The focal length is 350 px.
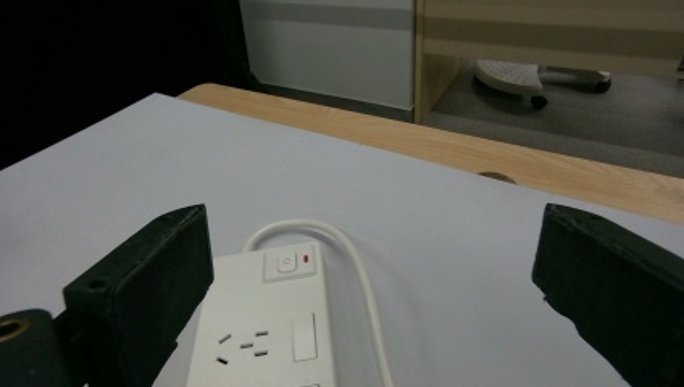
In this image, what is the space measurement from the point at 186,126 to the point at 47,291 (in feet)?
0.879

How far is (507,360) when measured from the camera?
0.213 m

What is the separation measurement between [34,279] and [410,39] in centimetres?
137.3

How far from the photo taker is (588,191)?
1.117 ft

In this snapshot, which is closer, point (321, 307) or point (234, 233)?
point (321, 307)

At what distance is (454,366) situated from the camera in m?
0.214

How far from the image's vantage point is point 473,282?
257 mm

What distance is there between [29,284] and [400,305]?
0.314 meters

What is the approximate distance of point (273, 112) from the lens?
0.539 meters

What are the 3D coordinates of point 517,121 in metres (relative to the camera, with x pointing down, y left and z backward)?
(-0.311, -0.765, -1.522)

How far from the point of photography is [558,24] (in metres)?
1.119

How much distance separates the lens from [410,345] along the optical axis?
8.92 inches

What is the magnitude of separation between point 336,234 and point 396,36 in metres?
1.310

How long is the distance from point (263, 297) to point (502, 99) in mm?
1744

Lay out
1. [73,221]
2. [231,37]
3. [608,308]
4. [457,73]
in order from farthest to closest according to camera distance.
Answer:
[457,73] > [231,37] > [73,221] > [608,308]

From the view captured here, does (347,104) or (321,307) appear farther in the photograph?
(347,104)

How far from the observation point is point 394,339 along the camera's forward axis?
231 mm

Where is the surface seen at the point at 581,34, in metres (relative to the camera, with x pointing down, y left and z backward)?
(-0.503, -0.762, -1.103)

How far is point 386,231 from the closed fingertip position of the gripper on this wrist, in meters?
0.195

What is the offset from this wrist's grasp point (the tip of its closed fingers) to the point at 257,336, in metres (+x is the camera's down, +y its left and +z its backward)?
(0.082, 0.061, -0.103)

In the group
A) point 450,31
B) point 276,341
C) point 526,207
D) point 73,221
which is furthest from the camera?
point 450,31

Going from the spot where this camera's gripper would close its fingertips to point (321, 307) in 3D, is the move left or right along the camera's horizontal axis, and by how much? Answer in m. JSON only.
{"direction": "left", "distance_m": 0.021}

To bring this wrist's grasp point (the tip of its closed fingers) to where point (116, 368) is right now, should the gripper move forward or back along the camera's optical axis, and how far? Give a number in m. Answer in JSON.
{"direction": "back", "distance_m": 0.052}

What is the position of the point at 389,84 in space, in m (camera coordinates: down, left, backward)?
(-0.473, -0.210, -1.529)

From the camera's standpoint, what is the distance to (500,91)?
1.744 meters

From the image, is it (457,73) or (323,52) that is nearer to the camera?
(323,52)

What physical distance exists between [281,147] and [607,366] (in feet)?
1.160
